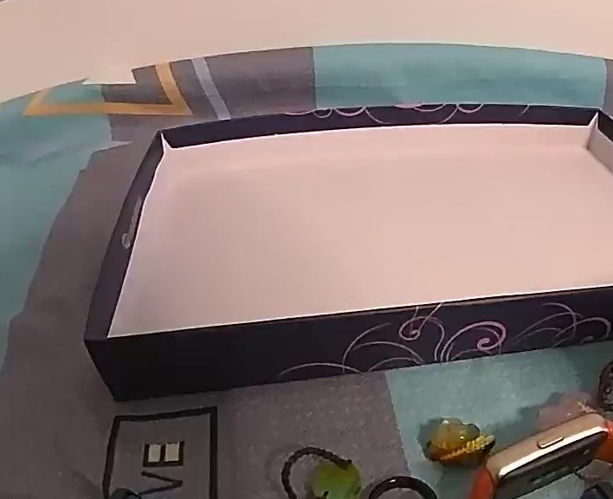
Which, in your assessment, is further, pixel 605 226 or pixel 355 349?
pixel 605 226

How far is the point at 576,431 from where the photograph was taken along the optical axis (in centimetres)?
13.6

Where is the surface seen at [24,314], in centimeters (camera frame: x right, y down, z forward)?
(-13.9, 2.6, 23.5)

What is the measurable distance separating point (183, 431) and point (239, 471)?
27 mm

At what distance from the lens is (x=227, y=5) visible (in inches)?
15.25

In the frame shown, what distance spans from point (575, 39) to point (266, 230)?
0.34 meters

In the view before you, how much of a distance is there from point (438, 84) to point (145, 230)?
0.856 ft

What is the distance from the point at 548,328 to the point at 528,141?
0.628 ft

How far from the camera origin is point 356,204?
284 mm

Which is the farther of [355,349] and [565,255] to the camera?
[565,255]

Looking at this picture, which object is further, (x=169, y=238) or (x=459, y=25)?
(x=459, y=25)

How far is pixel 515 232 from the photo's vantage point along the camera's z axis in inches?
10.17

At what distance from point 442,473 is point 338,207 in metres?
0.16

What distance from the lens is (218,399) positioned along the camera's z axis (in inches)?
7.34

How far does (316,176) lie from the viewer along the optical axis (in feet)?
1.02

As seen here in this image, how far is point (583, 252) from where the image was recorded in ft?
0.80

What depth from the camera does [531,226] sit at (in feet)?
0.86

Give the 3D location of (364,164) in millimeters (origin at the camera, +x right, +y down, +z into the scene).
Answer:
(34, -53, 322)

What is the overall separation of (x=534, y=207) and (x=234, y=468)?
212 millimetres

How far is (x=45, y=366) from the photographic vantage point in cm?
20.6

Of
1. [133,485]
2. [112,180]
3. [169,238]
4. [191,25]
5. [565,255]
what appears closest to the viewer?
[133,485]

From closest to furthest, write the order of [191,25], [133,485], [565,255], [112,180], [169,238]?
1. [133,485]
2. [565,255]
3. [169,238]
4. [112,180]
5. [191,25]

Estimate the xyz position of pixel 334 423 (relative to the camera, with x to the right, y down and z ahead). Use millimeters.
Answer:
(9, 59, 175)
